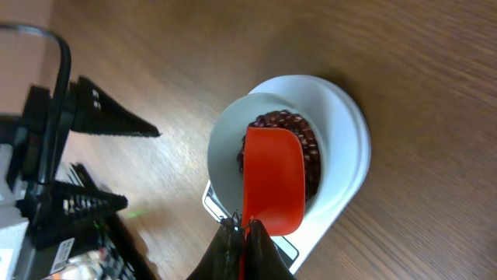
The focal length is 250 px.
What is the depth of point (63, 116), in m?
0.175
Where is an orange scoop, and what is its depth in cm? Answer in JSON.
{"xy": [273, 159], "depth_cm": 11.9}
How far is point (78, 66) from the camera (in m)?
0.622
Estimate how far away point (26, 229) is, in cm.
14.6
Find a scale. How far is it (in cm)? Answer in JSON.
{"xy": [320, 99], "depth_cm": 23.2}
